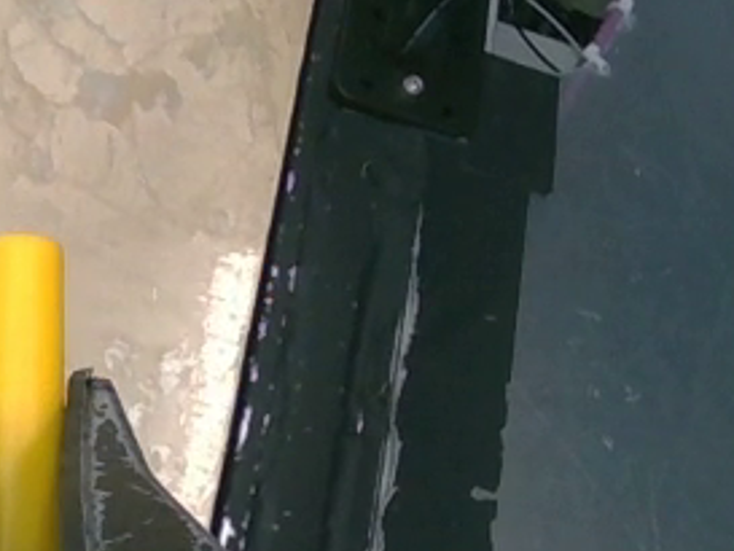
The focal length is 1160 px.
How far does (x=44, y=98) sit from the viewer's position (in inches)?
19.02

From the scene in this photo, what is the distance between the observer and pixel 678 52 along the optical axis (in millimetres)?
634

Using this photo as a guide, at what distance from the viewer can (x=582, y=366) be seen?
0.546 meters

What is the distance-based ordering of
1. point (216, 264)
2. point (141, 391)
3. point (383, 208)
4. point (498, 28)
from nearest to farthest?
point (141, 391)
point (216, 264)
point (383, 208)
point (498, 28)

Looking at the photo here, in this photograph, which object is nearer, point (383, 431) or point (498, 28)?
point (383, 431)

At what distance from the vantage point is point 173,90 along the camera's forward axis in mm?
512

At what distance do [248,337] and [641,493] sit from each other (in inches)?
7.10

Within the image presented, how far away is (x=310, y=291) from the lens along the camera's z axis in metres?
0.505

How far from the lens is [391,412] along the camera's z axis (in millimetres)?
499

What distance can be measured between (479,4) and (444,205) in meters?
0.107

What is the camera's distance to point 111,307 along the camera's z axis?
1.531 feet

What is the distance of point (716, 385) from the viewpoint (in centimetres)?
57.3

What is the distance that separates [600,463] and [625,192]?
13.4cm

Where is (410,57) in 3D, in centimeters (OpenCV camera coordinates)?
(1.8, -10.2, 55.6)

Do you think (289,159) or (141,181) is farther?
(289,159)

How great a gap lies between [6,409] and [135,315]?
351 mm

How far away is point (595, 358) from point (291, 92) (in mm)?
179

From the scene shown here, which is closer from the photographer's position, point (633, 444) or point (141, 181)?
point (141, 181)

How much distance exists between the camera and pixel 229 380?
480 millimetres

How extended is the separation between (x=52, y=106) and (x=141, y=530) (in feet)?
1.376

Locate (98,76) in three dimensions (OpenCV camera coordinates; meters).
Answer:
(-0.118, -0.088, 0.498)

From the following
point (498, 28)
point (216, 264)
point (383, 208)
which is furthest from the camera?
point (498, 28)

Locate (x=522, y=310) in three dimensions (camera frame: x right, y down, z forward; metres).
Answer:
(0.065, 0.015, 0.542)
